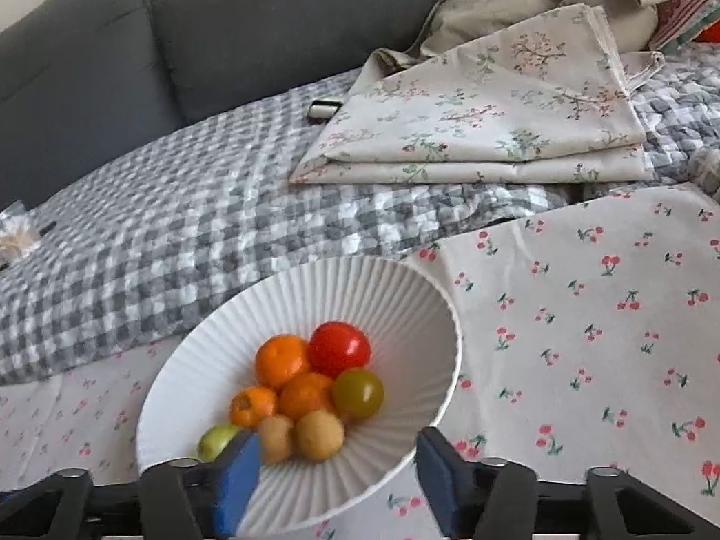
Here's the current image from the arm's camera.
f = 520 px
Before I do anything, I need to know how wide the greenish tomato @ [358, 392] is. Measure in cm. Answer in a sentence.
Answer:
It's about 3.0 cm across.
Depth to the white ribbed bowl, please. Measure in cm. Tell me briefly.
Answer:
Somewhere near 32.1 cm.
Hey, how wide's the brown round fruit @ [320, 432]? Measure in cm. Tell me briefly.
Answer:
Just about 2.9 cm.
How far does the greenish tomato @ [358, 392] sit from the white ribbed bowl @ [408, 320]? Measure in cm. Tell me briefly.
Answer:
Straight line: 6.3 cm.
